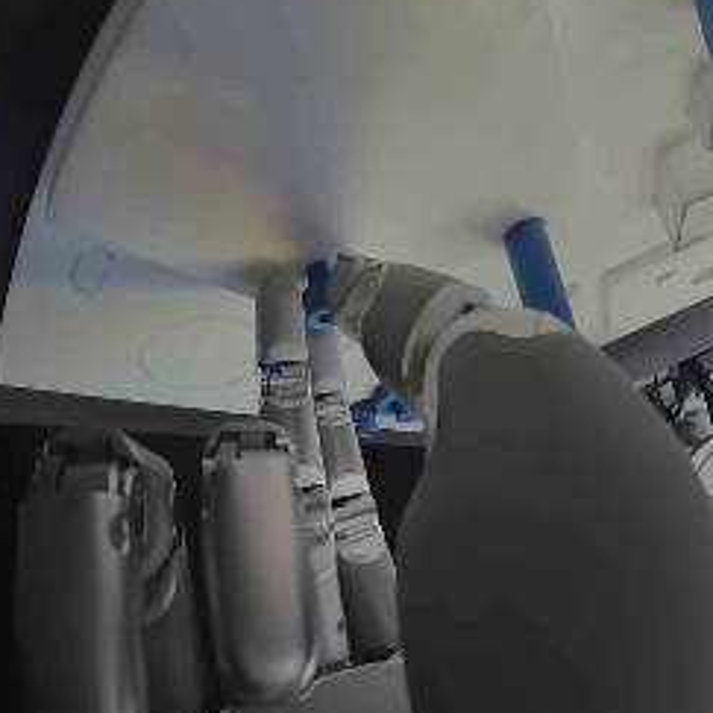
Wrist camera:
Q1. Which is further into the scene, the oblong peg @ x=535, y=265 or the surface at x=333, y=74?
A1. The oblong peg @ x=535, y=265

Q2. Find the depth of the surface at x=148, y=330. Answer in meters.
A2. 0.161 meters

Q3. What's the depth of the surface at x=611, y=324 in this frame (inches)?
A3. 10.4 inches

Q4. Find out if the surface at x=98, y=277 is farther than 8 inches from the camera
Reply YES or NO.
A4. NO

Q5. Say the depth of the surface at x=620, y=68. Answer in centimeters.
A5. 8.9 centimeters

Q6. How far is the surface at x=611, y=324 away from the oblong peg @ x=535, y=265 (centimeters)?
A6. 19.5 centimeters

